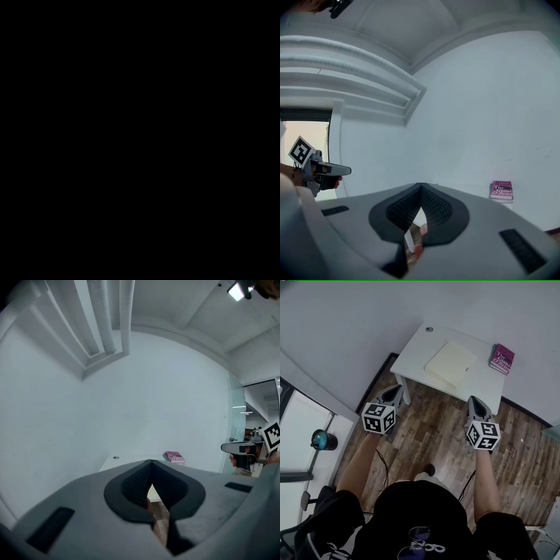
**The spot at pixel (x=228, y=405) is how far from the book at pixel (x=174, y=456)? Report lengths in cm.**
158.9 cm

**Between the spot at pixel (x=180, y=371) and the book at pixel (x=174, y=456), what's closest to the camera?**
The book at pixel (x=174, y=456)

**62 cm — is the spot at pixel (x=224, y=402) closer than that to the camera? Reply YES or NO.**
NO

